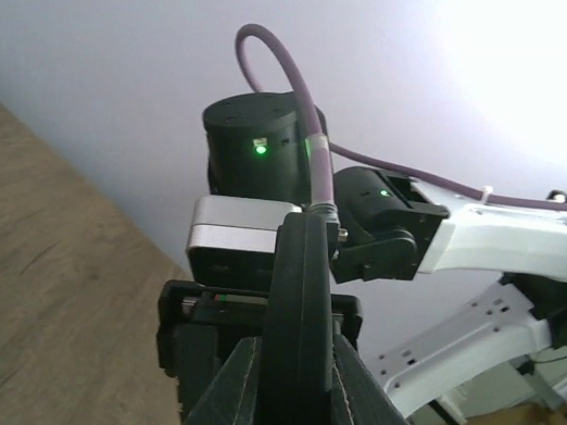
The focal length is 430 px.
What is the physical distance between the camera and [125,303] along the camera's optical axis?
1.647 ft

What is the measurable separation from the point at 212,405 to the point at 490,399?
12.504 feet

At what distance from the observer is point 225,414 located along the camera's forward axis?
0.199 feet

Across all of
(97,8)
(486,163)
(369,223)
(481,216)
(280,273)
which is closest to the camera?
(280,273)

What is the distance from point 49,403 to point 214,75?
474mm

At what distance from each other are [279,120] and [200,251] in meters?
0.09

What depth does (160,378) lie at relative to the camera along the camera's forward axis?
46.3 cm

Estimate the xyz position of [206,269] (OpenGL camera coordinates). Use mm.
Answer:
(-32, -24, -181)

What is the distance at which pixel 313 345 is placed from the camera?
72 millimetres

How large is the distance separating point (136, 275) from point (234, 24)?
382mm

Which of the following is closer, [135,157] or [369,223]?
[369,223]

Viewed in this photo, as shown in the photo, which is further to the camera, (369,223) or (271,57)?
(271,57)

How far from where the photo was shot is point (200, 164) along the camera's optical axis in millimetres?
676

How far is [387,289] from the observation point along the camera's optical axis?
0.77 metres

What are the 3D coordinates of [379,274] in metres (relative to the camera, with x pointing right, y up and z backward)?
(0.064, -0.041, -0.283)

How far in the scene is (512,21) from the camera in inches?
24.44

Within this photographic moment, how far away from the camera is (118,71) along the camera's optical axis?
0.63 metres

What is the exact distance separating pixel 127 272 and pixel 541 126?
664mm

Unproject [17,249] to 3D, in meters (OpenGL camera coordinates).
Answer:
(-0.266, -0.037, -0.427)

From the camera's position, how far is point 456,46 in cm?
63.1

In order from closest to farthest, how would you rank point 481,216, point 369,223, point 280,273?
1. point 280,273
2. point 369,223
3. point 481,216

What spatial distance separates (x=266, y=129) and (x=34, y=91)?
563 mm

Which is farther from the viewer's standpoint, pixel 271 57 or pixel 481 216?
pixel 271 57
